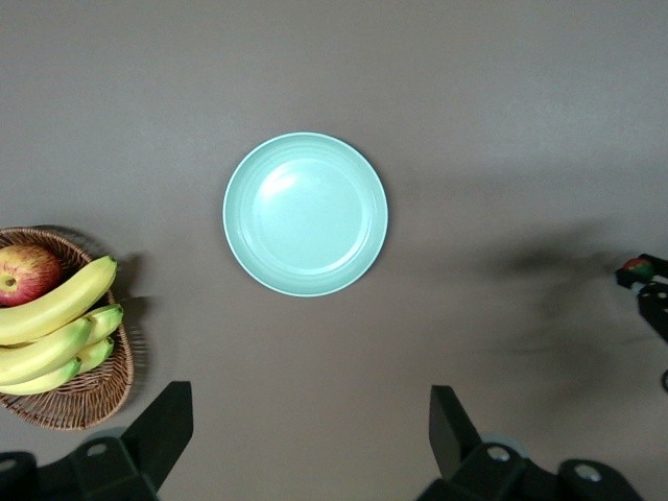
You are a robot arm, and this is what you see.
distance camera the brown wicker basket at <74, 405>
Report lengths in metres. 0.555 m
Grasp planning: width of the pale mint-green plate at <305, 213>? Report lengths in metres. 0.201 m
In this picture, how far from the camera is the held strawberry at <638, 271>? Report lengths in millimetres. 450 mm
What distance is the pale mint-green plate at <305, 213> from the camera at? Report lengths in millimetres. 504 mm
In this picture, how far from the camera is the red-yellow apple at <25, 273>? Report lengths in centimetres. 46.0 cm
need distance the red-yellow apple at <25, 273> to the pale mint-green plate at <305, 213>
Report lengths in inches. 13.0 in
